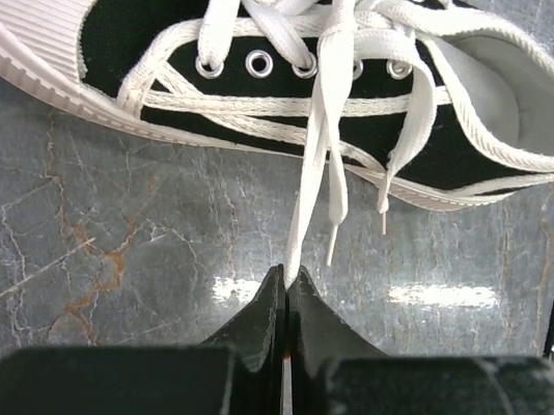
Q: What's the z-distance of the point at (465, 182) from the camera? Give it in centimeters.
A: 16.3 cm
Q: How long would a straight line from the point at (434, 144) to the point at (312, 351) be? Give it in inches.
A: 3.9 in
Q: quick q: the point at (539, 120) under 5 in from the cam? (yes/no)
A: no
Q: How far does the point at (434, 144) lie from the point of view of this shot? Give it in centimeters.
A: 14.4 cm
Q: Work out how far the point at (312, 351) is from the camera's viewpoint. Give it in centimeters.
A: 7.5 cm
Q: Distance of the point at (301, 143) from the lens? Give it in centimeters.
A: 14.2 cm
